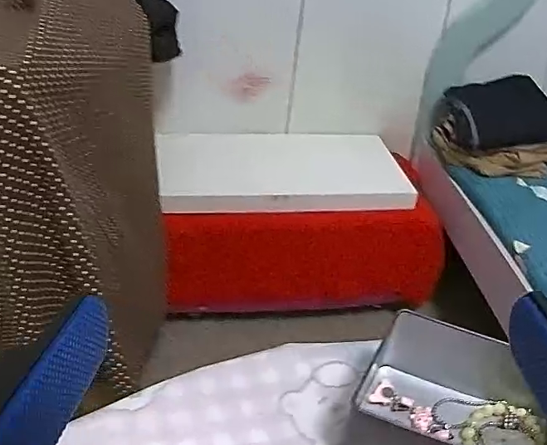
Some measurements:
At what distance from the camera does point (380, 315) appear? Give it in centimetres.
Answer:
138 cm.
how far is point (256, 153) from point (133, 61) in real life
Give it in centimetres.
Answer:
54 cm.
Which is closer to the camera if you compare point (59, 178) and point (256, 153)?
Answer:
Point (59, 178).
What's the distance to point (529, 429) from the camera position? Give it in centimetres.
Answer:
32 cm.
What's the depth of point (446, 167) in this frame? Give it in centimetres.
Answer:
126 cm.
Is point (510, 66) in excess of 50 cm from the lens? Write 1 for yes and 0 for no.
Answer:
1
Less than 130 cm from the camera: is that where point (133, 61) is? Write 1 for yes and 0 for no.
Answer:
1
